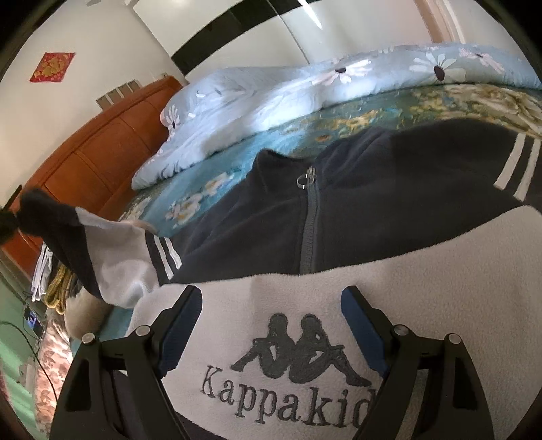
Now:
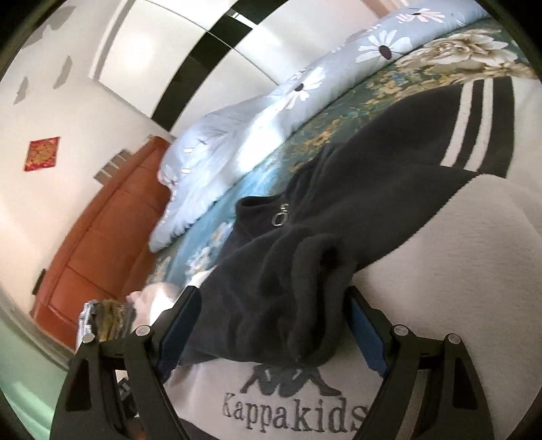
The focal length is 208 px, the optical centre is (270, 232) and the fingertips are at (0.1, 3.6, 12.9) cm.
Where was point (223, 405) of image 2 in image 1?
[202, 381]
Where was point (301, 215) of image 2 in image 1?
[336, 181]
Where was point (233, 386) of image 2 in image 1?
[220, 358]
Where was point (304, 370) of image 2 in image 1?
[325, 353]
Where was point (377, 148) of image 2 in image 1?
[429, 147]
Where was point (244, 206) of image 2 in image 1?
[270, 156]
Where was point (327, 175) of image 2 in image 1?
[372, 154]
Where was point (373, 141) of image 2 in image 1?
[426, 141]
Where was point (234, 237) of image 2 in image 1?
[246, 186]
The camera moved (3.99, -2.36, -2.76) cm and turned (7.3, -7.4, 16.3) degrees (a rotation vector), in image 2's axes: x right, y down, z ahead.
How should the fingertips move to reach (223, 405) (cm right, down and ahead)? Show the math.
Same point in image 1: (202, 381)
Lens distortion: too large to triangulate
Depth ≈ 13.2 cm
Right of the camera ≈ -4.2 cm
Down from the camera ≈ 15.4 cm
From the fingertips = (right, down, depth) − fingertips = (-4.2, 15.4, 13.2) − (0.1, 3.6, 12.9) = (-4.3, 11.8, 0.3) cm
Between the fingers? no
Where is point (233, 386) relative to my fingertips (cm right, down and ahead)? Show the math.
Same point in image 1: (220, 358)
Lens distortion: too large to triangulate
Depth ≈ 14.0 cm
Right of the camera ≈ -3.1 cm
Down from the camera ≈ 13.2 cm
From the fingertips = (right, down, depth) − fingertips = (-3.1, 13.2, 14.0) − (0.1, 3.6, 12.9) = (-3.2, 9.6, 1.1) cm
Between the fingers? no
